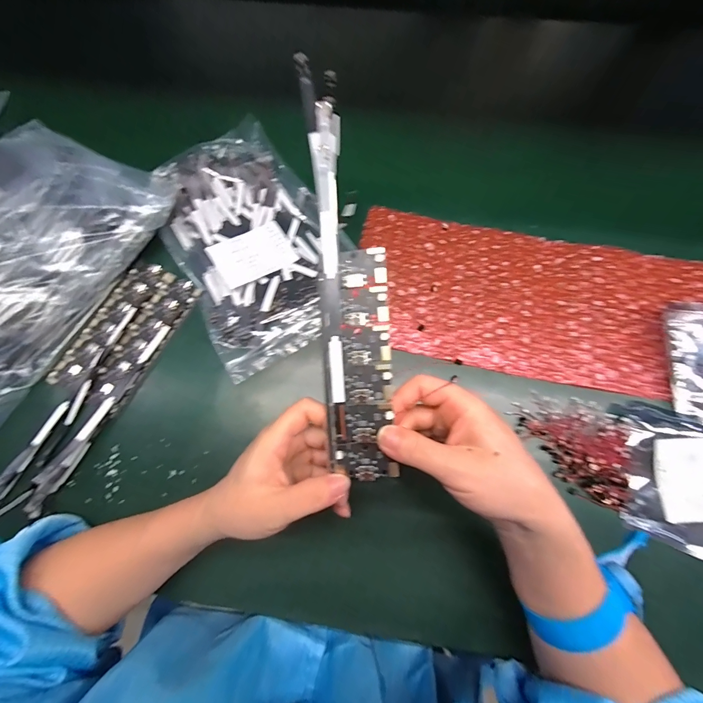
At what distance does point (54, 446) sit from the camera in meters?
0.272

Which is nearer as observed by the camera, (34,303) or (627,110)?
(34,303)

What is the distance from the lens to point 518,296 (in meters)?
0.294

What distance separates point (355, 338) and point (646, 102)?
964mm

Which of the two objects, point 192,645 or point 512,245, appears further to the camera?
point 512,245

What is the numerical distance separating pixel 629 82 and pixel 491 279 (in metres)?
0.825

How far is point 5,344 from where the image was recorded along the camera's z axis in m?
0.270

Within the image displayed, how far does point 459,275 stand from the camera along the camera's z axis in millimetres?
304

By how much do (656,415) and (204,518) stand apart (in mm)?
333

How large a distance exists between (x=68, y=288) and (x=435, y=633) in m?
0.403

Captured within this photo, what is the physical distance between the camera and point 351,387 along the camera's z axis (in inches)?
7.51

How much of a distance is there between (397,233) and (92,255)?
27.4cm

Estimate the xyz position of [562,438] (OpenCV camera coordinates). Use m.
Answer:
(0.165, 0.069, 0.257)

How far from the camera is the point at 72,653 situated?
7.27 inches

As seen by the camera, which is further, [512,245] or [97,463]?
[512,245]

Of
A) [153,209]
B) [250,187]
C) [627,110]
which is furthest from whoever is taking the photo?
[627,110]

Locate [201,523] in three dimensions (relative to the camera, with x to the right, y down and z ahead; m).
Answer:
(-0.089, 0.102, 0.195)

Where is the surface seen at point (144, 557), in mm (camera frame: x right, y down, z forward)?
(-129, 128, 203)

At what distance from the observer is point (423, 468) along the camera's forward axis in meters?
0.170

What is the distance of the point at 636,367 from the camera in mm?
276

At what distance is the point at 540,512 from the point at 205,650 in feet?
0.757

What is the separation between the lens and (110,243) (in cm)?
28.9

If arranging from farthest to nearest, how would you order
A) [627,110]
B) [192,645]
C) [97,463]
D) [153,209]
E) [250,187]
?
[627,110]
[250,187]
[153,209]
[97,463]
[192,645]
